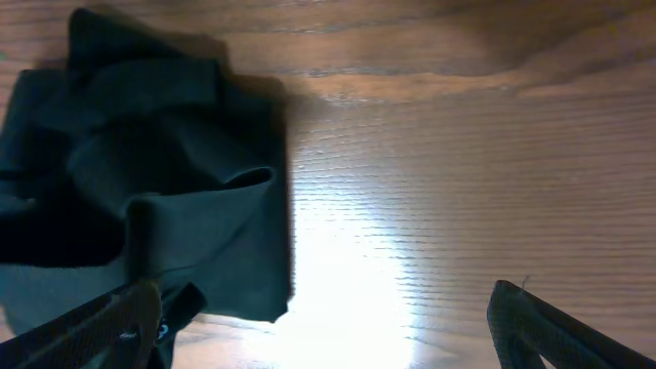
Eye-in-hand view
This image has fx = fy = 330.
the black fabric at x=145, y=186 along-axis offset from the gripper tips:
8.3cm
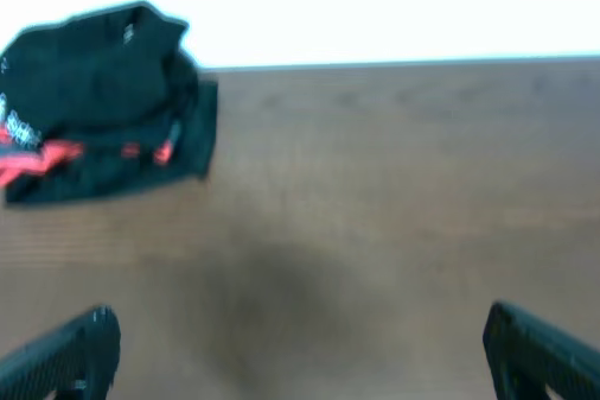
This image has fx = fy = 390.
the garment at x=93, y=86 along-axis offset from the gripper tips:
30.9cm
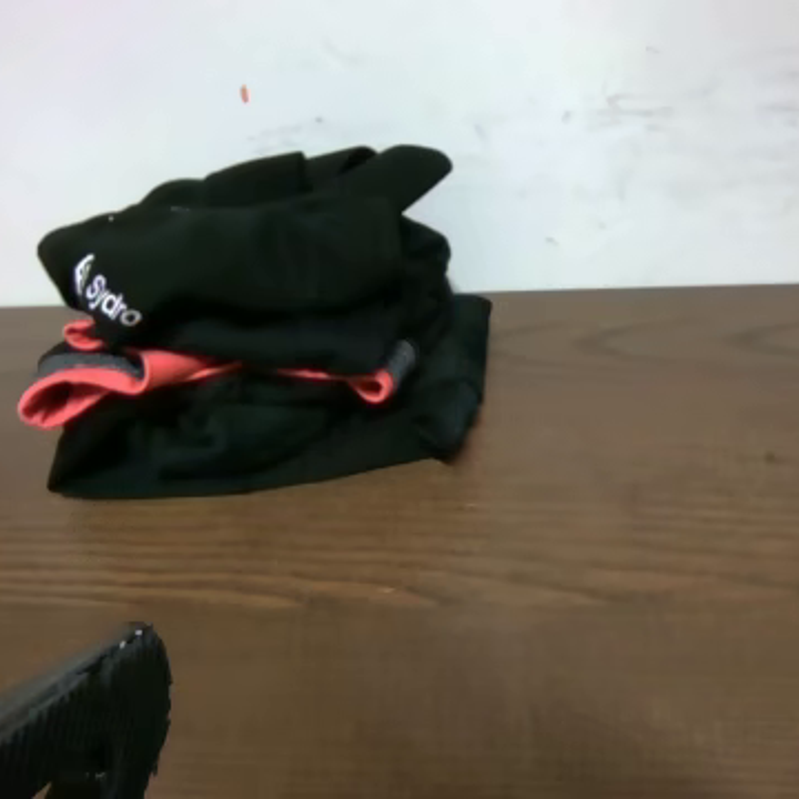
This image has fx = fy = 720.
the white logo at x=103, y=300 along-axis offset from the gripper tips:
24.5cm
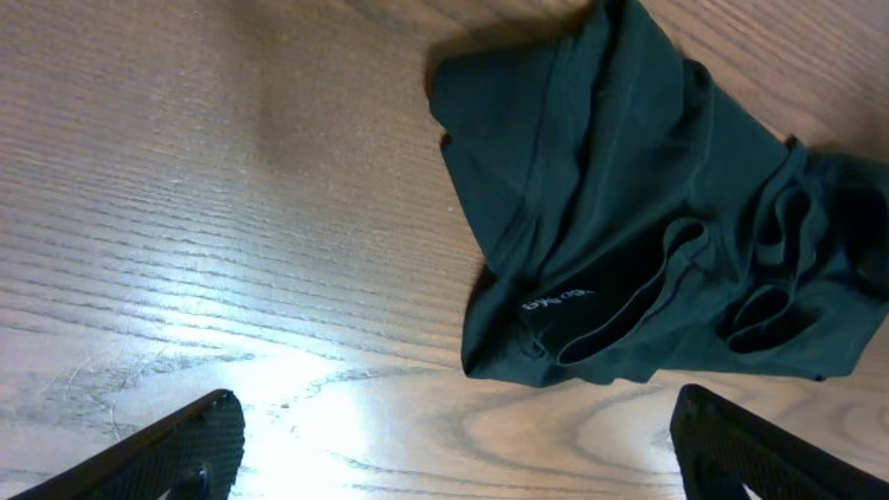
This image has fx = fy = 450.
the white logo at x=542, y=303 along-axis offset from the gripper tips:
17.3cm
